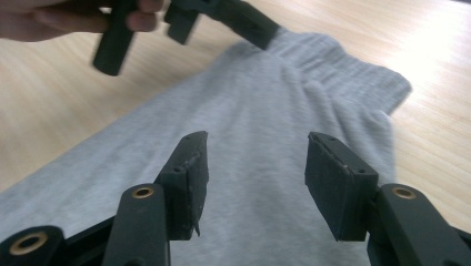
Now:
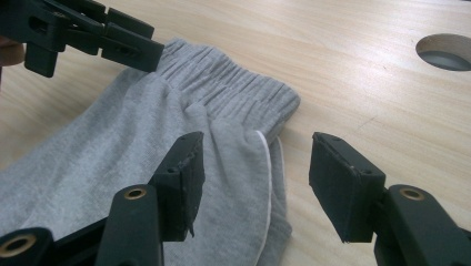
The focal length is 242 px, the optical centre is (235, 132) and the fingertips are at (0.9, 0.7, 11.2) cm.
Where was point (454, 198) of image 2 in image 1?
out of view
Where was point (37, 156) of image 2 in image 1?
[148, 112]
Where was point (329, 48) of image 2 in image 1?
[410, 48]
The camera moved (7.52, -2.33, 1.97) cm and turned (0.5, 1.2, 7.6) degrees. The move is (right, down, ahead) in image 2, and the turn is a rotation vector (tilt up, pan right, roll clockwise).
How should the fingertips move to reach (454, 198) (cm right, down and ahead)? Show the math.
In image 1: out of view, so can't triangulate
Estimated depth ~ 13.6 cm
Right of the camera ~ 12.5 cm
Down from the camera ~ 3.8 cm
From the fingertips = (right, down, depth) - fingertips = (12.5, 3.8, 13.6) - (0.9, 0.7, 11.2) = (11.6, 3.1, 2.4) cm
Is that point where the fingertips would close? no
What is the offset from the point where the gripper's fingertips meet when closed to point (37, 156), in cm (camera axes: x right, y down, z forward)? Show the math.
In image 1: (148, 112)
Lens distortion: small
Without the rotation = (148, 112) rotated by (-0.5, -1.2, -7.6) degrees = (141, 126)
Disparity in x = 141 - 37 = 104 px
Pixels from centre = 141 - 235 = -94 px
Depth = (focal length * move right - pixels from centre * move ahead) / disparity = (242 * 7.52 - (-94) * 1.97) / 104 = (1819.84 - (-185.18)) / 104 = 2005.02 / 104 = 19.3 cm
Right of the camera ~ -16.0 cm
Down from the camera ~ 1.9 cm
From the fingertips = (right, down, depth) - fingertips = (-16.0, 1.9, 19.3) - (0.9, 0.7, 11.2) = (-16.9, 1.2, 8.1) cm
Is that point where the fingertips would close? no
